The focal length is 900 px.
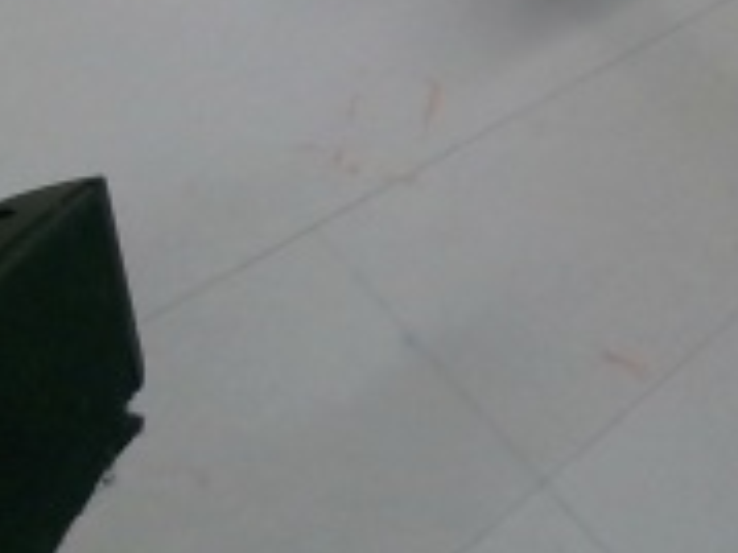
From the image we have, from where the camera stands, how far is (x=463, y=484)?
211mm

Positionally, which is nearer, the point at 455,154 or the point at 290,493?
the point at 290,493

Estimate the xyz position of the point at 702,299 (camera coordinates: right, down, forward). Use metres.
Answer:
(0.095, 0.006, 0.244)

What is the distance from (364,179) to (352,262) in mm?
28

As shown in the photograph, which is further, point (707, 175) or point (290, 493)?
point (707, 175)

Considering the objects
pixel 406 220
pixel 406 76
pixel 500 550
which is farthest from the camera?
pixel 406 76

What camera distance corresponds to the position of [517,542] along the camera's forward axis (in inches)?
8.01

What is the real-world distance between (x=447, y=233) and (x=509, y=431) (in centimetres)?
6.1

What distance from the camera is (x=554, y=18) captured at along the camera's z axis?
304 mm

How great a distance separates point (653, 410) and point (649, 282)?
4.0 cm

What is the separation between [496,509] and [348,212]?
0.09 m

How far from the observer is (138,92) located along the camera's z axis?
0.888 feet

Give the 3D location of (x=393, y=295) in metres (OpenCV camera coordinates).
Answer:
(0.008, 0.005, 0.239)

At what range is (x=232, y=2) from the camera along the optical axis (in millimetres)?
295

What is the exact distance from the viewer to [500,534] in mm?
204

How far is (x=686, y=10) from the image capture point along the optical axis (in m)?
0.31

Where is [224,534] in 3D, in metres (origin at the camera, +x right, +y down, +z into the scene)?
(-0.030, 0.056, 0.202)

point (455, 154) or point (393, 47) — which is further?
point (393, 47)

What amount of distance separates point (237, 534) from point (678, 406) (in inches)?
4.47

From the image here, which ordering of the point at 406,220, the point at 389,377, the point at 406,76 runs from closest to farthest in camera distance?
the point at 389,377
the point at 406,220
the point at 406,76

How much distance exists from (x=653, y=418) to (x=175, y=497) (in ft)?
0.38

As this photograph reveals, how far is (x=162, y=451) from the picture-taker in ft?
0.69

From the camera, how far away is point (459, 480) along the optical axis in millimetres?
211
